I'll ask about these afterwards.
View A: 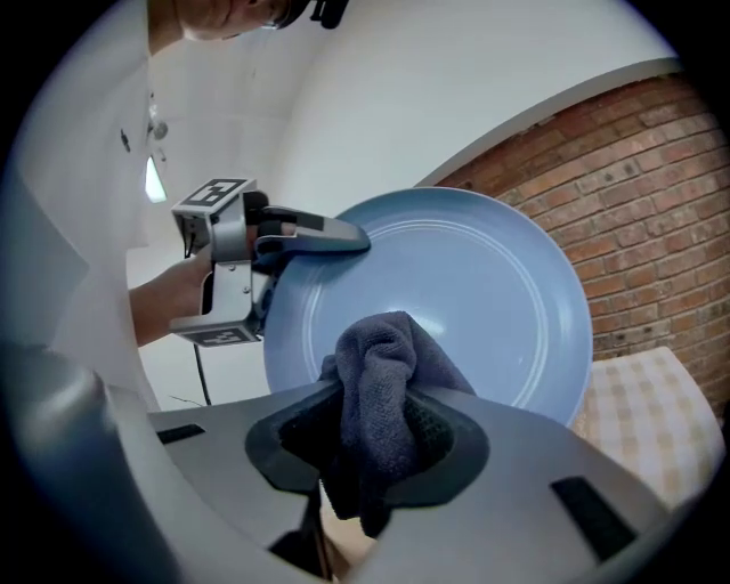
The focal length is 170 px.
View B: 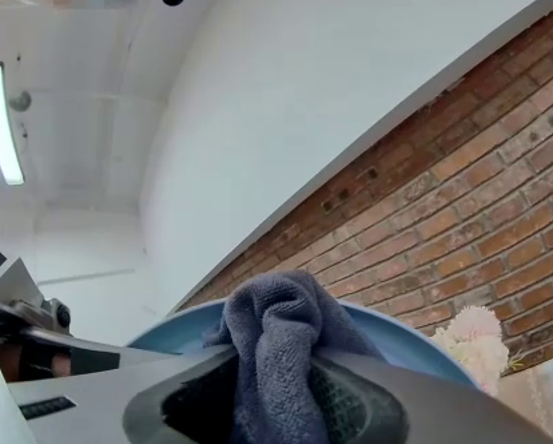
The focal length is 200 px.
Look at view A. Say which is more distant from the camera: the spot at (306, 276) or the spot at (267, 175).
the spot at (267, 175)
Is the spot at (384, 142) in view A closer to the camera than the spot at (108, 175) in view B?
yes
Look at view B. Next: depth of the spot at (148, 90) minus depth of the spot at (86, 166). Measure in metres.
-0.255 meters
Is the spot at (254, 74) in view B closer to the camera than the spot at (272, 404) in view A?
no
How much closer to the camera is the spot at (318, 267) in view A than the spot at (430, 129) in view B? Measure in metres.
0.346 meters
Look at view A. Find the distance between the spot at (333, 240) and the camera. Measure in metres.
0.146 meters
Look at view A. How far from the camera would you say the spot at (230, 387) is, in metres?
0.852 meters
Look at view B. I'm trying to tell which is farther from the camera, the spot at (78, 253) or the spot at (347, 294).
the spot at (78, 253)
